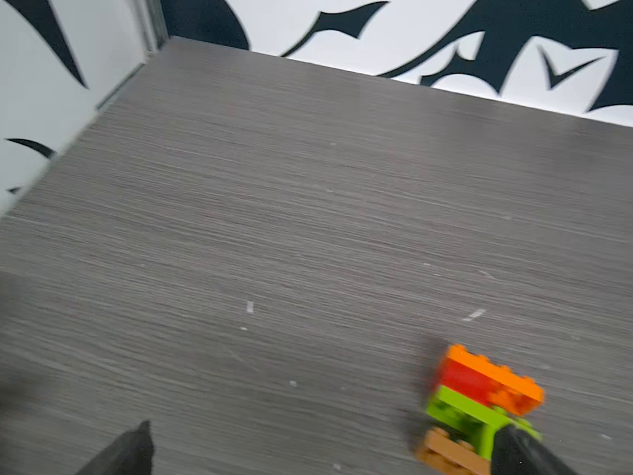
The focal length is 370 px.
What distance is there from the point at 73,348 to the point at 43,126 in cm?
30.8

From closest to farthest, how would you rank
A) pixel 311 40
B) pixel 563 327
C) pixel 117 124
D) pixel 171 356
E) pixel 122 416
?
pixel 122 416 < pixel 171 356 < pixel 563 327 < pixel 117 124 < pixel 311 40

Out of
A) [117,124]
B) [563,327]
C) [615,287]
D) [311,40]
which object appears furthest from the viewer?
[311,40]

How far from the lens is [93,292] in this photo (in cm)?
29.6

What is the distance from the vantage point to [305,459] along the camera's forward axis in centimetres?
23.6

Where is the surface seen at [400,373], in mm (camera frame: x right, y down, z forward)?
(63, 96, 277)

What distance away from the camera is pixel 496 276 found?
342mm

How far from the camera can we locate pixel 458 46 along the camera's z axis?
0.517 meters

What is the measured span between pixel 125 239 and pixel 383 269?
0.236 m

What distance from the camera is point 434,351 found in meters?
0.290

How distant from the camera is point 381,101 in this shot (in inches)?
20.43

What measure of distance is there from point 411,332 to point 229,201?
21.0 centimetres

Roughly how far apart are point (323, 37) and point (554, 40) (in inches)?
12.12

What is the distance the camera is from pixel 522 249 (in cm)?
36.5

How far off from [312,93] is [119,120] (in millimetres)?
249

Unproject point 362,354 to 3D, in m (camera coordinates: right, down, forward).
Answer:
(0.035, 0.085, 0.284)

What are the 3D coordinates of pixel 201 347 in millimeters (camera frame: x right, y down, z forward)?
(-87, 78, 276)

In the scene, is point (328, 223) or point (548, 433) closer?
point (548, 433)

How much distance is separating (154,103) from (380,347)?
39.3 cm

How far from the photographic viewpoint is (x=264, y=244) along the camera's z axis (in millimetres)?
341

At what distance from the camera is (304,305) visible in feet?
1.003

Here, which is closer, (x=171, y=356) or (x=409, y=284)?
(x=171, y=356)

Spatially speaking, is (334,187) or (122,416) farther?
(334,187)
